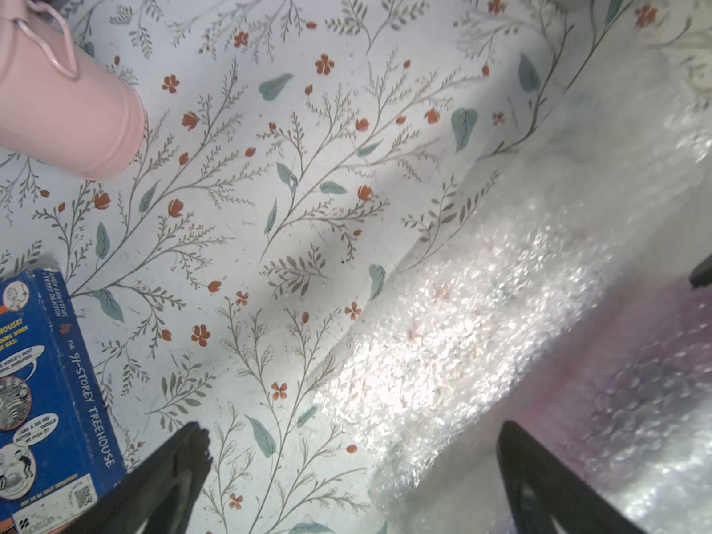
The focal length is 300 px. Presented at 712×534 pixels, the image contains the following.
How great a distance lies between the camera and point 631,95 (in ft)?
0.729

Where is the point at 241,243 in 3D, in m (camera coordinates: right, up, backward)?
(-0.095, 0.018, -0.246)

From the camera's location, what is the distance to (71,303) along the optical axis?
260 millimetres

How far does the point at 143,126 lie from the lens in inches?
10.39

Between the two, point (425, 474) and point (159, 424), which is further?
point (159, 424)

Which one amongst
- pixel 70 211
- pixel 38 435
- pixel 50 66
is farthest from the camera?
pixel 70 211

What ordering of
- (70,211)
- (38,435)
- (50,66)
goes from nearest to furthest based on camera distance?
(50,66)
(38,435)
(70,211)

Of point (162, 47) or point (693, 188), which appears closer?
point (693, 188)

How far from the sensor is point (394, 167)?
0.237m

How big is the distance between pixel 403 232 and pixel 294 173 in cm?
10.0

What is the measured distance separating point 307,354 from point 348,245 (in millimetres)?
86

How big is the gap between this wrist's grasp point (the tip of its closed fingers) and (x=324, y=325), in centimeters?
14.0

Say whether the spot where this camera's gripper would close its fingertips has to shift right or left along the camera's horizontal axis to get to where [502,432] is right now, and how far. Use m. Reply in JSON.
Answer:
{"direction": "right", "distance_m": 0.048}

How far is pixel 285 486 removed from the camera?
8.94 inches

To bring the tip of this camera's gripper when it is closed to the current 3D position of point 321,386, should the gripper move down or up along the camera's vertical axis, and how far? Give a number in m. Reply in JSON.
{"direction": "down", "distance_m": 0.035}

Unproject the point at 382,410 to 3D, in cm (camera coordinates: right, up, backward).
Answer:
(1.9, -10.0, -22.3)

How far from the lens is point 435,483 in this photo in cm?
21.5

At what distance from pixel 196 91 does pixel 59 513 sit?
1.094ft

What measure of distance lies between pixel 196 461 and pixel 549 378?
222 millimetres

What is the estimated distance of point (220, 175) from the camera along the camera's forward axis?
0.831 ft

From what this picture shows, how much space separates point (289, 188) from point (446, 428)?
20.9cm

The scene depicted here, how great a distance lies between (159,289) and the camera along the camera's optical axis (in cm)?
25.2

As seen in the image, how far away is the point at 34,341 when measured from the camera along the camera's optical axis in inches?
9.26

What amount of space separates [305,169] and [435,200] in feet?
0.351

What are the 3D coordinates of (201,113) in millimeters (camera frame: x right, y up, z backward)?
(-136, 127, -260)

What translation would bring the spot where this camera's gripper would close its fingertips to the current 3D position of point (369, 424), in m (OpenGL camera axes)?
(0.012, -0.059, -0.129)
